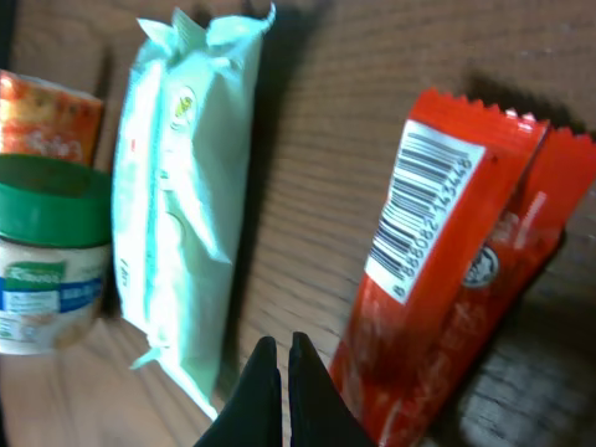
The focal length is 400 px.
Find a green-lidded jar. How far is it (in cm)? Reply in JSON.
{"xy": [35, 243], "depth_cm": 17.2}
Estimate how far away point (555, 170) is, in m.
0.067
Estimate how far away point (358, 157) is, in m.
0.105
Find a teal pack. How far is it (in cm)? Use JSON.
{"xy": [181, 160], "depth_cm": 11.6}
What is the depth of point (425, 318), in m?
0.076
